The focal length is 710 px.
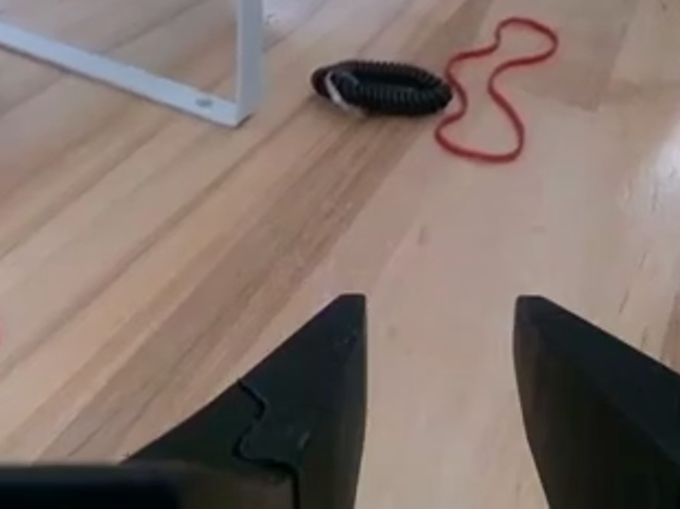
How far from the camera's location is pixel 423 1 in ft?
1.293

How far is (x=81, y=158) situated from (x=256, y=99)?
69 mm

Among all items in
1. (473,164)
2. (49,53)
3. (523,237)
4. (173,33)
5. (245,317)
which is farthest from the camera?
(173,33)

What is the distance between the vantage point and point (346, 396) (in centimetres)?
8.3

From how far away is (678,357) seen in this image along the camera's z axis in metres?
0.212

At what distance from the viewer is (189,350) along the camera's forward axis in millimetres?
200

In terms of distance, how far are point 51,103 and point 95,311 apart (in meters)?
0.117

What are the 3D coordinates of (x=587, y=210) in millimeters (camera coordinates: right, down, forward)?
(94, -17, 263)

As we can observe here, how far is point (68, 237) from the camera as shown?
23.0 centimetres

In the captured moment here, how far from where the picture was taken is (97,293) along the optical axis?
21.2 centimetres

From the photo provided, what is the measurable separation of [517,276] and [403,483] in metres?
0.087

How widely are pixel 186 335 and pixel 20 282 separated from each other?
53mm

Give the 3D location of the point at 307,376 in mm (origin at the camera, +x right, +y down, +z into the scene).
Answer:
(-3, 13, 79)

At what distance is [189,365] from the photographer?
0.643 ft

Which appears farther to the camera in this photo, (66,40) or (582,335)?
(66,40)

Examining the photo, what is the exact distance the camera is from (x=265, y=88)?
308mm

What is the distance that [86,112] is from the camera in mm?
283

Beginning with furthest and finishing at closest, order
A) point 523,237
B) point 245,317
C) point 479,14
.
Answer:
point 479,14, point 523,237, point 245,317

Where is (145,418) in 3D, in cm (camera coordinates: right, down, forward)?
(-4.8, 4.1, 18.3)

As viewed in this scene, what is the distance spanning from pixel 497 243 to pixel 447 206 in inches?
0.97

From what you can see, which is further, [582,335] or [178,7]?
[178,7]

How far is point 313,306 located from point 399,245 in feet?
0.134

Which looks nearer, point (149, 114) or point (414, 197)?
point (414, 197)
